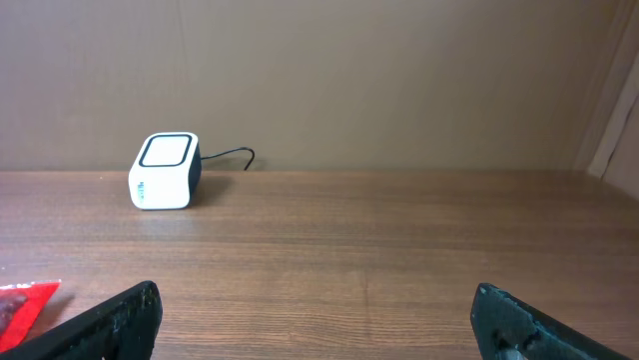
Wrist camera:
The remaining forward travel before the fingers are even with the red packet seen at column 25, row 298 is 15.8 cm.
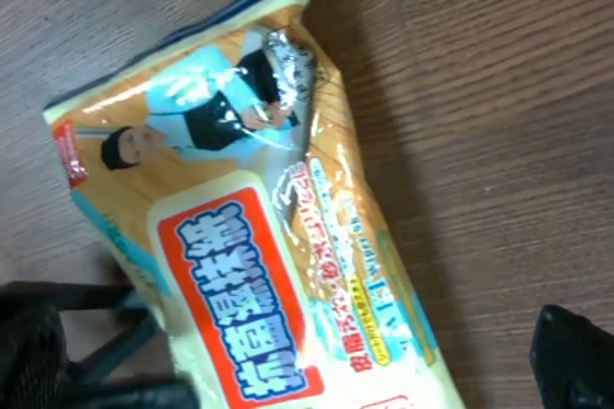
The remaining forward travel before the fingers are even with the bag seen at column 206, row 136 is 10.0 cm.
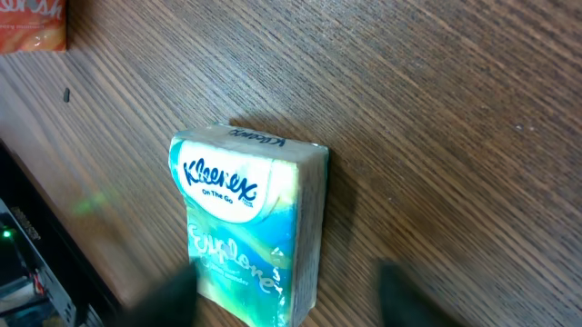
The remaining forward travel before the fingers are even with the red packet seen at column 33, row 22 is 9.3 cm.
